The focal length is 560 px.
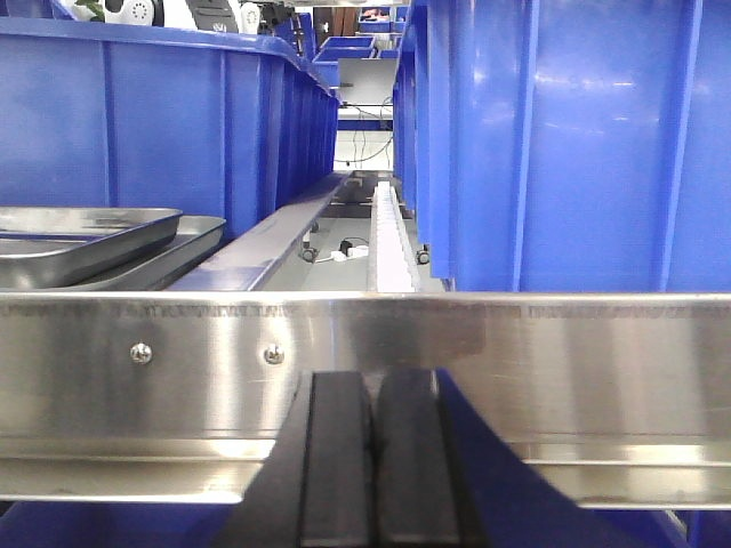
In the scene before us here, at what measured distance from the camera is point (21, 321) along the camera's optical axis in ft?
0.785

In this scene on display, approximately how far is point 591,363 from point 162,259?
0.233 metres

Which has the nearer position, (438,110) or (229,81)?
(438,110)

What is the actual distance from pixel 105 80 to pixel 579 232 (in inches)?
15.42

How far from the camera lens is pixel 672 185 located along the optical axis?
24.9 centimetres

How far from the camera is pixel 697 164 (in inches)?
9.87

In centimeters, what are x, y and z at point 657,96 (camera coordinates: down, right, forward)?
(-6.9, 12.7, 24.6)

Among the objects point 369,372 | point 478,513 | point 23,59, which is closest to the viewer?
point 478,513

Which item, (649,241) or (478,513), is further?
(649,241)

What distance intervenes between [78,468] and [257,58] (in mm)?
334

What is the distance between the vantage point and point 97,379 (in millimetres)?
239

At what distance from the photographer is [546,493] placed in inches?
2.87

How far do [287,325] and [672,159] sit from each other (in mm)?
181

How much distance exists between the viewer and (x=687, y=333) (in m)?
0.233

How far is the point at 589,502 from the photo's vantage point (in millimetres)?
229

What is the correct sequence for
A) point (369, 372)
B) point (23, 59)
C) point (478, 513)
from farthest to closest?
point (23, 59) → point (369, 372) → point (478, 513)

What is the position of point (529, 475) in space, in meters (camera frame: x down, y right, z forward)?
(0.029, 0.022, 0.077)

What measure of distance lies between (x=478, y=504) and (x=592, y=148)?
21.7cm

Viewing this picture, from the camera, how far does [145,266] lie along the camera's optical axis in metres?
0.304

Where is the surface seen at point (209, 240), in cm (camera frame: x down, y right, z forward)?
(-1.2, -11.7, 43.0)

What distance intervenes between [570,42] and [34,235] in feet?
1.335

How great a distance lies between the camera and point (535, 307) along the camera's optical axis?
23.3cm

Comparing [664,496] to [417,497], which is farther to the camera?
[664,496]
